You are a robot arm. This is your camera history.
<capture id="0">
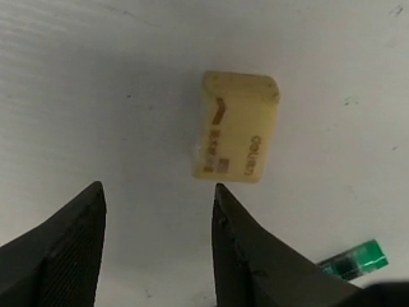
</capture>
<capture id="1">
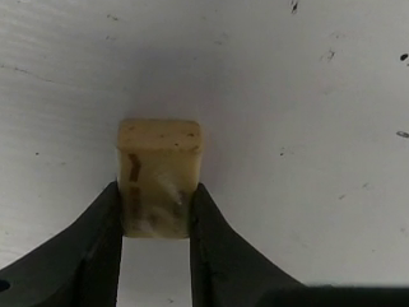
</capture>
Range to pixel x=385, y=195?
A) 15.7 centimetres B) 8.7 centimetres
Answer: A
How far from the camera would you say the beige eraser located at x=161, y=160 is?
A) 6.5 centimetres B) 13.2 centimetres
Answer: B
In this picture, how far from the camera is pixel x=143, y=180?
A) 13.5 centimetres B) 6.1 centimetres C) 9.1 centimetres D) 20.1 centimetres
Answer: A
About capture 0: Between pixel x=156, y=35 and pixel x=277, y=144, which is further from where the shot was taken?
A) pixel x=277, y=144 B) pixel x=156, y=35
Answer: A
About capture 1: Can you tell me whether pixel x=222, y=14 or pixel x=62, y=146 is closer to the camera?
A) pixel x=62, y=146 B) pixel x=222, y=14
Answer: B
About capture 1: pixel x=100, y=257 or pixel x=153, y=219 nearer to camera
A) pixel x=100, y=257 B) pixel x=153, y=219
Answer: A
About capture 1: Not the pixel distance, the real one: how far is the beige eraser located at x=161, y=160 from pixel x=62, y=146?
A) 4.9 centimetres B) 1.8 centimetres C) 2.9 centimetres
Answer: C
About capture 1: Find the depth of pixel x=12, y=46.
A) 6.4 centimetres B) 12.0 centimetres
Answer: B
